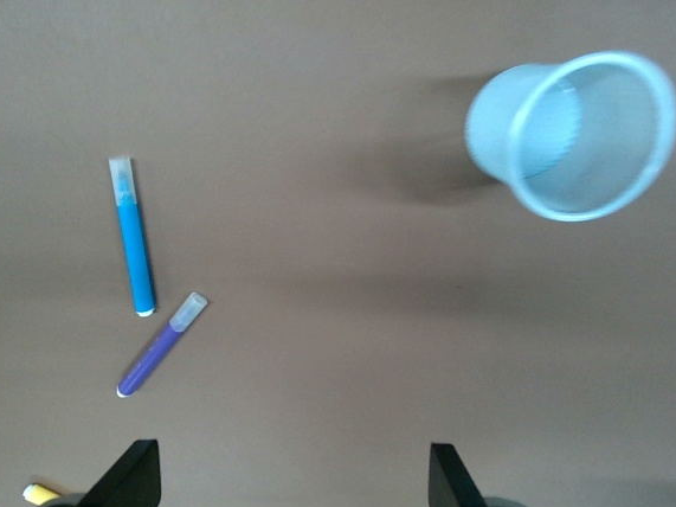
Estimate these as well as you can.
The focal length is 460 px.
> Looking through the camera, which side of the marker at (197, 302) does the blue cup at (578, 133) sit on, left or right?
right
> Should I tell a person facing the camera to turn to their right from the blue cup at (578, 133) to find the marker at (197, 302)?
yes
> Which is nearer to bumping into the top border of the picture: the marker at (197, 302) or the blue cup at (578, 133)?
the blue cup
